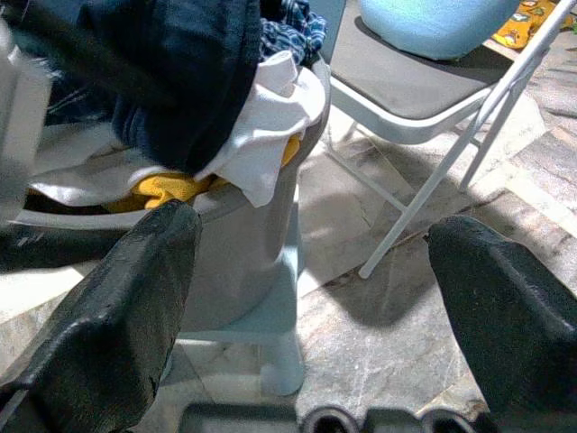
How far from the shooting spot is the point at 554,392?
6.1cm

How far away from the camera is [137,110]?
192 millimetres

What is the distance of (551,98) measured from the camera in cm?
126.9

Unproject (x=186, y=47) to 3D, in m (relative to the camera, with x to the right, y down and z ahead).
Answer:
(-0.051, -0.084, 0.182)

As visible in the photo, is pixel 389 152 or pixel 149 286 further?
pixel 389 152

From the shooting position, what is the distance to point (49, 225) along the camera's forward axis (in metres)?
0.20

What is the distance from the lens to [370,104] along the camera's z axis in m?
0.58

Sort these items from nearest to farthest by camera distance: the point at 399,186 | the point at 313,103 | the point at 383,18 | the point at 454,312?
1. the point at 454,312
2. the point at 313,103
3. the point at 383,18
4. the point at 399,186

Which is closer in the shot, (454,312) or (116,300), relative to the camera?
(116,300)

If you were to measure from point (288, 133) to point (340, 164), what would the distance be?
2.786 ft

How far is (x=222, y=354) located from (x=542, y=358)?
75.7 cm

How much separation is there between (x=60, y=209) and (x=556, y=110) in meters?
1.50

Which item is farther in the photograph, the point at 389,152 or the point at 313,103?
the point at 389,152

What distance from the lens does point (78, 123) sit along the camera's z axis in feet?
0.69

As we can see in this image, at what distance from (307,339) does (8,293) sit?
0.68m

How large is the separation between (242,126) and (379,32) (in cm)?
61.3

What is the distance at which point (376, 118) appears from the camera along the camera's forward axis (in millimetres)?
574

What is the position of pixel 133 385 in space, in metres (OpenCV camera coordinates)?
(-0.028, 0.031, 0.066)

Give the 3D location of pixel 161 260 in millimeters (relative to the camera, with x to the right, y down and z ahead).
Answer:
(-25, 9, 73)

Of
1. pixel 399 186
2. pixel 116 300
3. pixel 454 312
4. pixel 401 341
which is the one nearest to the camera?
pixel 116 300

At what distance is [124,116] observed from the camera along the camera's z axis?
19.5 centimetres

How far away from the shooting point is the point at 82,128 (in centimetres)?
21.1

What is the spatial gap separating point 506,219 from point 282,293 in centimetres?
73.5
